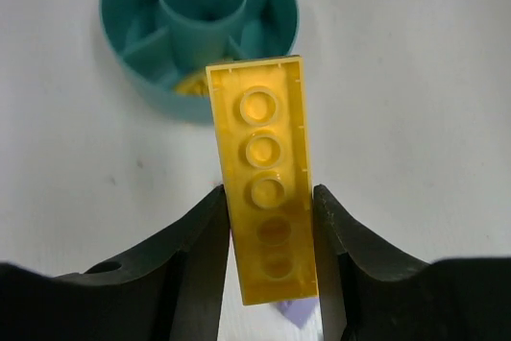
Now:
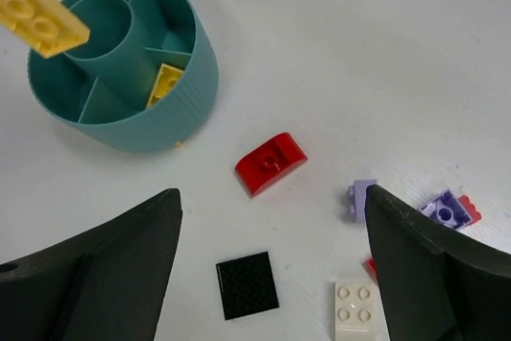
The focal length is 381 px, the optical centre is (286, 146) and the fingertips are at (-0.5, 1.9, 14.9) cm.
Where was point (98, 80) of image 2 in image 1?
[167, 31]
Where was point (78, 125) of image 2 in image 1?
[119, 58]
